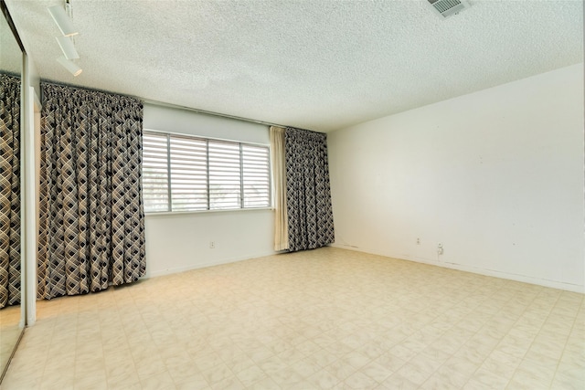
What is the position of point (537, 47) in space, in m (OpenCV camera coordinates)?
(2.28, -1.38, 2.45)

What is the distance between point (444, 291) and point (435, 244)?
1.24 metres

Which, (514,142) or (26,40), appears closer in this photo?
(26,40)

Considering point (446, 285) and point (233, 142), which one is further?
point (233, 142)

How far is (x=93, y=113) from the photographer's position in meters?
3.16

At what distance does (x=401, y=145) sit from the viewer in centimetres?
436

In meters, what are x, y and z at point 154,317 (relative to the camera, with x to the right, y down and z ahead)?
(-1.25, 1.11, 2.39)

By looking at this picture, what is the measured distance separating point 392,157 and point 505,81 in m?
1.73

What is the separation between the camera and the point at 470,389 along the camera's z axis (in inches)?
55.5

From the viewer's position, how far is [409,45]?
238cm

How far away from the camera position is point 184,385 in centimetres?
150

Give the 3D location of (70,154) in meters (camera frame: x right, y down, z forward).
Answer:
(-2.53, -0.46, 3.00)

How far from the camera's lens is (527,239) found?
313cm

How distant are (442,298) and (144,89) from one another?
4.08 m

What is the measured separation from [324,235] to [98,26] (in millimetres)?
4536

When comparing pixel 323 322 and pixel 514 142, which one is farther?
pixel 514 142

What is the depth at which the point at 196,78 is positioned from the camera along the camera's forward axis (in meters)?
2.90

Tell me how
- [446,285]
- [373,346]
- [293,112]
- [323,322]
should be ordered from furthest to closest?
[293,112], [446,285], [323,322], [373,346]

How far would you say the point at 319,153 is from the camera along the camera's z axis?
17.9 ft

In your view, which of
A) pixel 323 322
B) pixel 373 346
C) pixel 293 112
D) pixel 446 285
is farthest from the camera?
pixel 293 112

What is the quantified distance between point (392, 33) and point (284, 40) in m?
0.90

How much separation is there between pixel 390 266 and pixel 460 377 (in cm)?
248

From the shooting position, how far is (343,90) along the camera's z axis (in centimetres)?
335
